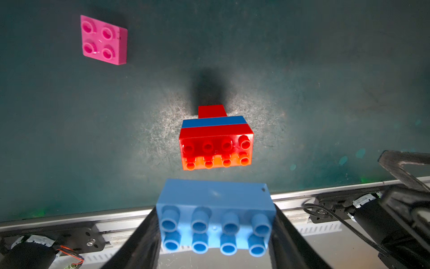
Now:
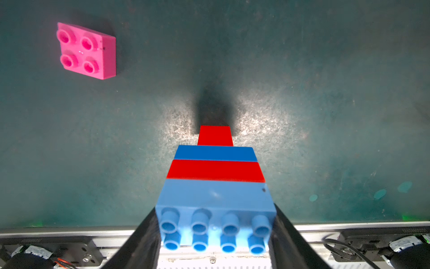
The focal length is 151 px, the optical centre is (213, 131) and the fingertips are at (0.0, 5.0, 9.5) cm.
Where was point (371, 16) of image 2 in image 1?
[328, 17]
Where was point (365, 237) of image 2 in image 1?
[334, 199]
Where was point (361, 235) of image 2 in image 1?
[331, 197]
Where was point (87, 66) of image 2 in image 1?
[105, 52]
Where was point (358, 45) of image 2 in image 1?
[320, 39]
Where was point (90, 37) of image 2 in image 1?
[110, 28]
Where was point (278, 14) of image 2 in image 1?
[260, 13]
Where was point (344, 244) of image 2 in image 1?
[318, 206]
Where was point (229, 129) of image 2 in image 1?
[223, 108]
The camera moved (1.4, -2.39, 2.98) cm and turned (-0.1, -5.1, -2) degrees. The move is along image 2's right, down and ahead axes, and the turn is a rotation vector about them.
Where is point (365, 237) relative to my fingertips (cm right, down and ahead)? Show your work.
Same point in image 1: (334, 199)
Lens distortion: small
With the camera's turn undone = (334, 199) rotated by (0.1, 5.1, 2) degrees = (355, 209)
Shift in y = 209 - 237 = -28 px
Pixels from centre = 209 - 131 = 78 px
Depth = (focal length * move down - pixels from centre * move ahead) / shift = (151 * (-2.39) - 78 * 2.98) / (-28) = (-360.89 - 232.44) / (-28) = -593.33 / (-28) = 21.2 cm
Right of the camera: about 21.5 cm
Down from the camera: about 14.1 cm
Offset = (right, down, depth) - fingertips = (21.5, 14.1, 21.2) - (0.0, 5.0, 9.5) = (21.5, 9.1, 11.7) cm
Between the fingers? no
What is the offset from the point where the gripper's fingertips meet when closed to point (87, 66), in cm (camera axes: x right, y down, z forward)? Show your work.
Same point in image 1: (105, 52)
Lens distortion: small
With the camera's turn undone = (105, 52) rotated by (0.1, 5.1, 2) degrees = (127, 53)
Shift in x = 127 - 87 = 40 px
Pixels from centre = 127 - 213 = -86 px
Depth = (focal length * move right - pixels from centre * move ahead) / shift = (151 * 1.4 - (-86) * 2.98) / 40 = (211.4 - (-256.28)) / 40 = 467.68 / 40 = 11.7 cm
Right of the camera: about -9.8 cm
Down from the camera: about -4.7 cm
Offset = (right, down, depth) - fingertips = (-9.8, -4.7, 11.7) - (0.0, 5.0, 9.5) = (-9.8, -9.7, 2.2) cm
Between the fingers? no
